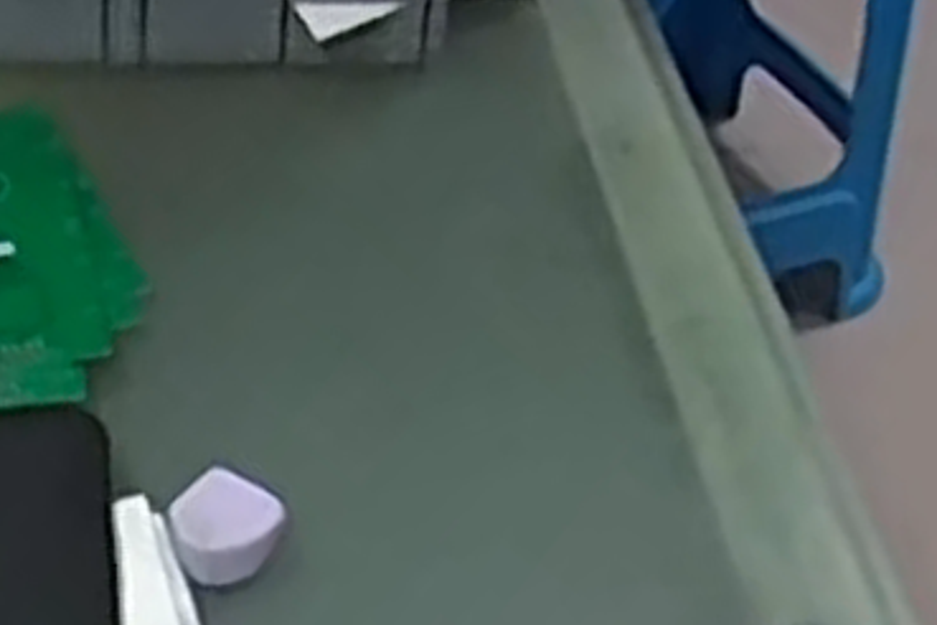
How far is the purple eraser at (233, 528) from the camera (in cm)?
35.2
